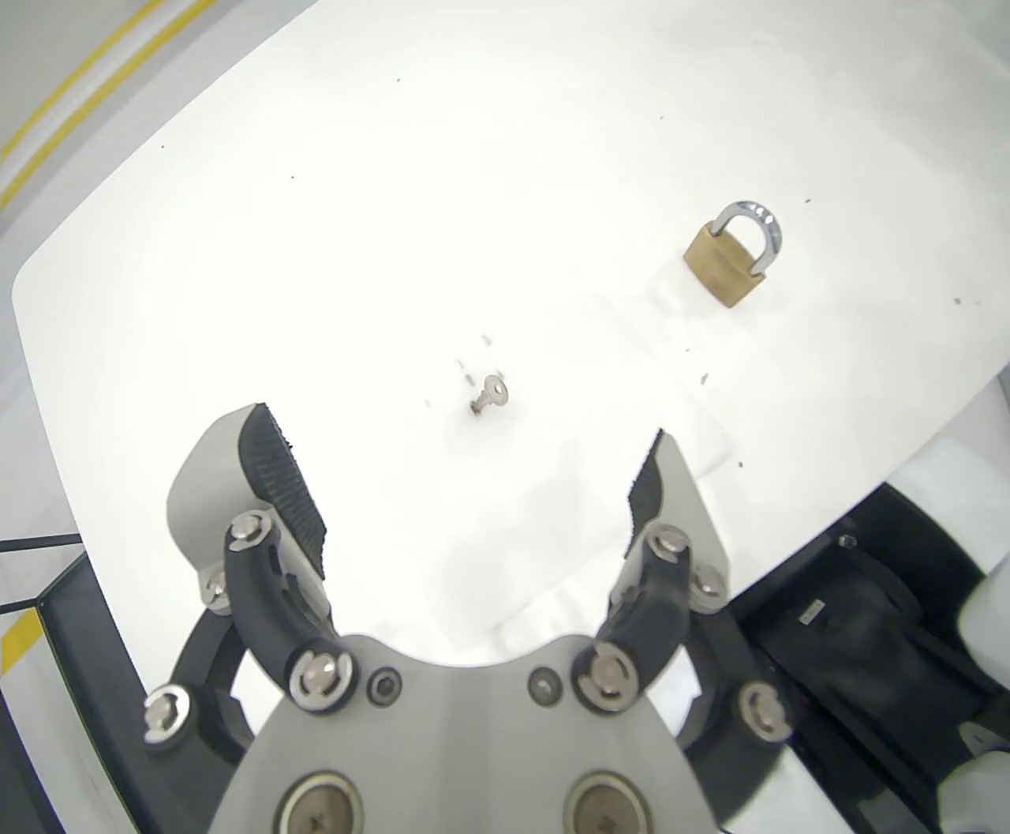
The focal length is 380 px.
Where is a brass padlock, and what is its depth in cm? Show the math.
Pixel: (720, 261)
Opposite edges: (712, 221), (764, 277)
Span in the image = √((764 - 712)² + (277 - 221)²) = 76 px
Physical span ≈ 4.2 cm
Distance = focal length · physical span / span in the image = 380 · 4.2 / 76 = 21.0 cm
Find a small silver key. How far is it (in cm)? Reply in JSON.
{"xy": [495, 395], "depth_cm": 24.0}
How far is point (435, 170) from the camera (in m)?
0.280
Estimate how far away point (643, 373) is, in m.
0.234
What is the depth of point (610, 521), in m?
0.225
